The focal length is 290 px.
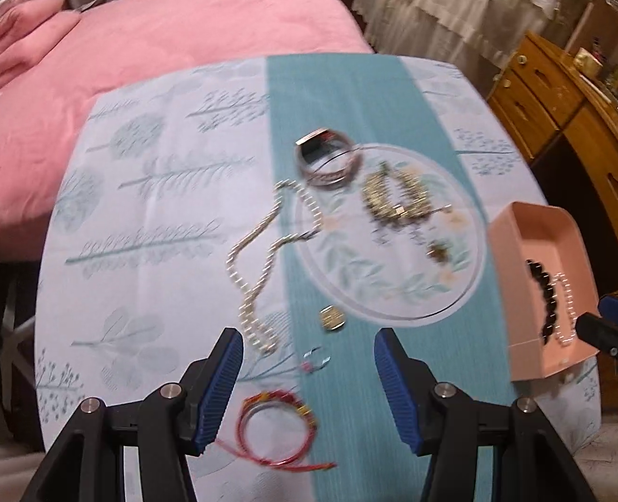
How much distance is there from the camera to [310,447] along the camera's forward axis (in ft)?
0.631

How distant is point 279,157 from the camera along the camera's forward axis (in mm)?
302

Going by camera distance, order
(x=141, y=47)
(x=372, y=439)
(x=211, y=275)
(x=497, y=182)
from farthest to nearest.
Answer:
1. (x=141, y=47)
2. (x=497, y=182)
3. (x=211, y=275)
4. (x=372, y=439)

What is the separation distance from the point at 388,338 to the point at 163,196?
26.6cm

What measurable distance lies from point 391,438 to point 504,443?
175mm

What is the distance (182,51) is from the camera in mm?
624

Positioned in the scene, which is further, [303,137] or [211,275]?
[303,137]

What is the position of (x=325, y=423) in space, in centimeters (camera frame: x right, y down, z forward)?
(1.3, 13.6, 20.1)

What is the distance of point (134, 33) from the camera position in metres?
0.716

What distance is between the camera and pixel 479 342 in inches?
9.14

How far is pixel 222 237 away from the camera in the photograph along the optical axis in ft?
0.855

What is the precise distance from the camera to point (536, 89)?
634 mm

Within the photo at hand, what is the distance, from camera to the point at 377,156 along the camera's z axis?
31.2 centimetres

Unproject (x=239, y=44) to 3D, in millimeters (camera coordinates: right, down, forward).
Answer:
(-186, -555, 626)

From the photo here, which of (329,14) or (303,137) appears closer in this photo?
(303,137)

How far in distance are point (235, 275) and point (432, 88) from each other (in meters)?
0.408

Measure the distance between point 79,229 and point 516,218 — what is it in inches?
19.49

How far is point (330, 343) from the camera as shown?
0.228 m

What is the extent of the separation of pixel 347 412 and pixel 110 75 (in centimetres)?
95.2

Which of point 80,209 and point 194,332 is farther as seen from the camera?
point 80,209

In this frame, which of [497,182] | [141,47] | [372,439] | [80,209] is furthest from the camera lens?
[141,47]

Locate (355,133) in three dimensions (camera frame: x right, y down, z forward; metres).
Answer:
(0.055, -0.140, 0.325)

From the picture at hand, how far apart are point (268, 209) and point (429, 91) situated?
0.325 meters
